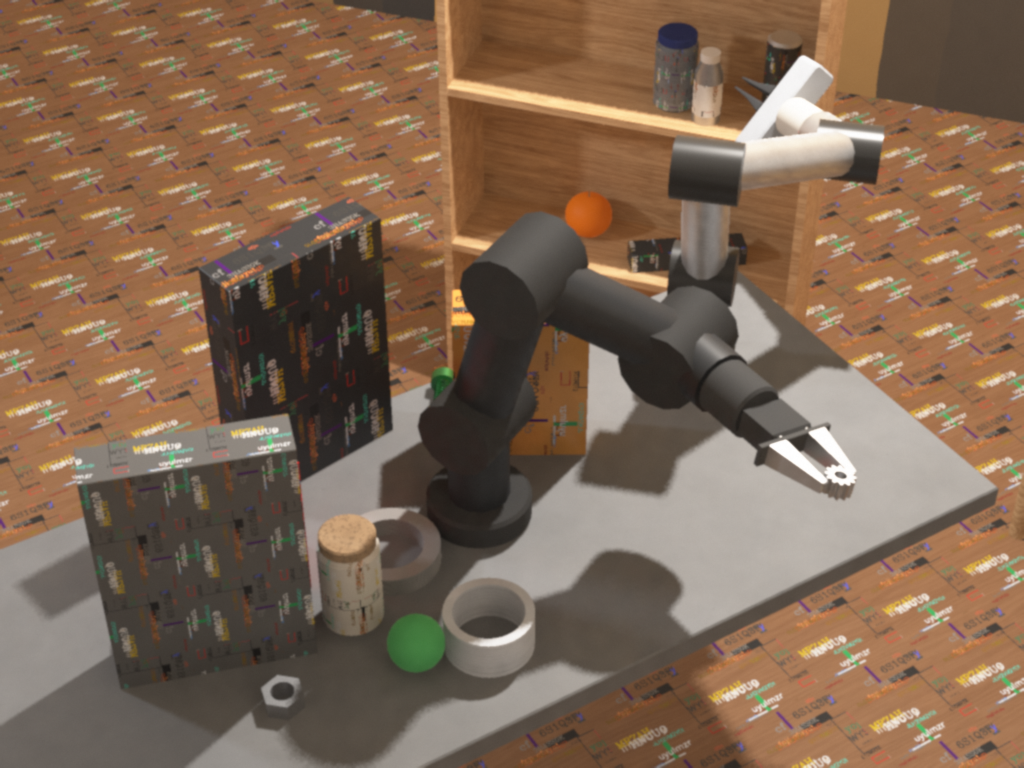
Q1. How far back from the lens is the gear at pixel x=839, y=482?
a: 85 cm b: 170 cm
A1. b

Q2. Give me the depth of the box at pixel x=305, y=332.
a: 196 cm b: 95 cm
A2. a

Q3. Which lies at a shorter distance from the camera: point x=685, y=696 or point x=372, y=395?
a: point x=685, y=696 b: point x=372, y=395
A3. b

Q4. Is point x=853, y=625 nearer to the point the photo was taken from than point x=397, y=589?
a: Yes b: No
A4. b

